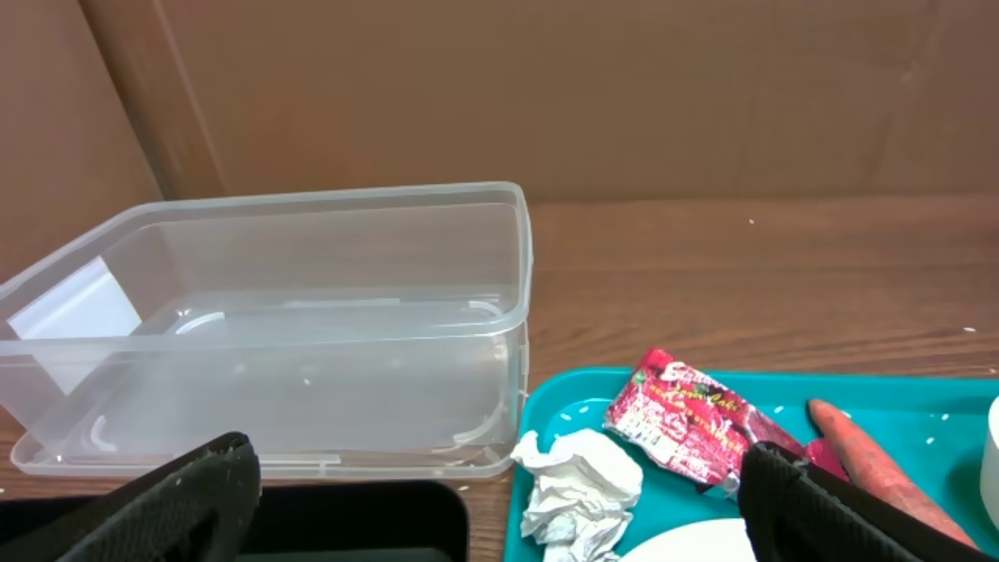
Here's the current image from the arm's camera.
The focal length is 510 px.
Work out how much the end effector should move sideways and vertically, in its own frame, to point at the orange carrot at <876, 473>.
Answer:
19 cm right, 12 cm down
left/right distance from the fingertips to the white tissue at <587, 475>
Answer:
4 cm right
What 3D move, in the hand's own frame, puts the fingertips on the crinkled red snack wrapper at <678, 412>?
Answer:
10 cm right, 12 cm down, 16 cm forward
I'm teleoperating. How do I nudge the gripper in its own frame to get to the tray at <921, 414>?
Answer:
25 cm right, 13 cm down, 17 cm forward
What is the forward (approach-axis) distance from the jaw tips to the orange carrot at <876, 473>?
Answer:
about 11 cm
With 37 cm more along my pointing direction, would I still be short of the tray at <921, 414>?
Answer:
no
